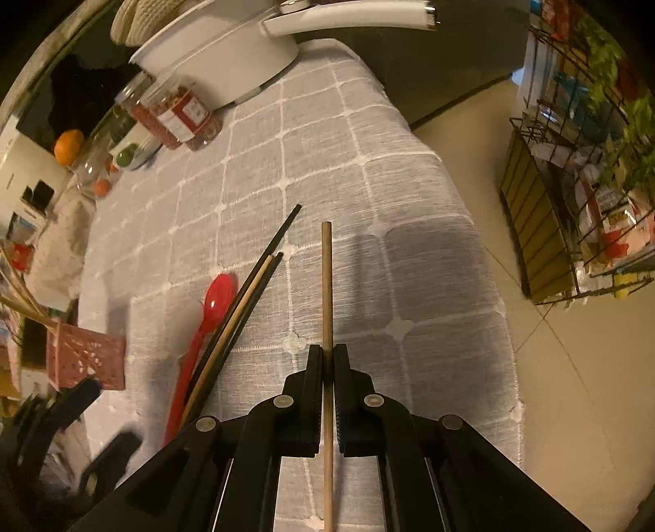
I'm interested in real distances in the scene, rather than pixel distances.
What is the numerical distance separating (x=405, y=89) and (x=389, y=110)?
14.40 inches

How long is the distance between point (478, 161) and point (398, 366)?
22.98 inches

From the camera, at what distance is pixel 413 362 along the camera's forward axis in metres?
0.141

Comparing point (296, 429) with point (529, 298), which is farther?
point (529, 298)

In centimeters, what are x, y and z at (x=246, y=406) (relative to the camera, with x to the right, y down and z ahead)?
(-6.2, 8.8, 16.7)

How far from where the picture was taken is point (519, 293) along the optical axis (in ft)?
1.300

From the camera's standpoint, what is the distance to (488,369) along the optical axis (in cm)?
12.5

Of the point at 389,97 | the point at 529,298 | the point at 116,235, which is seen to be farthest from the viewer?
the point at 389,97

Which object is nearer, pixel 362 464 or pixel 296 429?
pixel 296 429

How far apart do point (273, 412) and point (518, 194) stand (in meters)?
0.489

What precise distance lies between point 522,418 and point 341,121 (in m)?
0.287

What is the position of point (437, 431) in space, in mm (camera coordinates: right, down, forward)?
(34, 44, 64)

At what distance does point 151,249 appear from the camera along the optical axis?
249mm

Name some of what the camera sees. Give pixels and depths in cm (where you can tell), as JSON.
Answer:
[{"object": "basket", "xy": [88, 360]}, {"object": "wooden chopstick", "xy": [326, 282], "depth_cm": 12.8}, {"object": "wire rack", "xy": [590, 172]}]

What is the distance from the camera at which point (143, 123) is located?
0.233 metres

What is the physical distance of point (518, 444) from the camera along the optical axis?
0.103 m

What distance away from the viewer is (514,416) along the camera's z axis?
11.1 centimetres

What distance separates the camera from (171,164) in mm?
287
